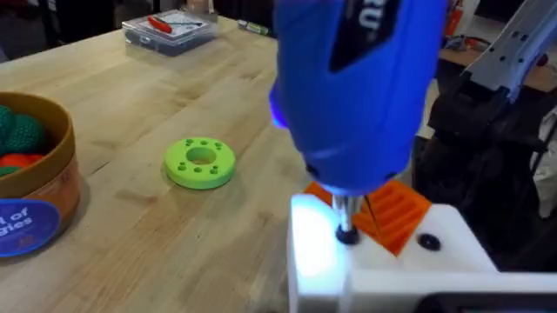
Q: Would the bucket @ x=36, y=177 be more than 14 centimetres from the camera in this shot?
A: yep
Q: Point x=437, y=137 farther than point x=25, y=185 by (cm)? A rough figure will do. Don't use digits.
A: twenty-one centimetres
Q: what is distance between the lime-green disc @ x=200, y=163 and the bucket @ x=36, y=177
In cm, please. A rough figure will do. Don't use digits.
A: twenty centimetres
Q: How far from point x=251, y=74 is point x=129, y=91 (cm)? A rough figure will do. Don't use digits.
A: twenty-six centimetres
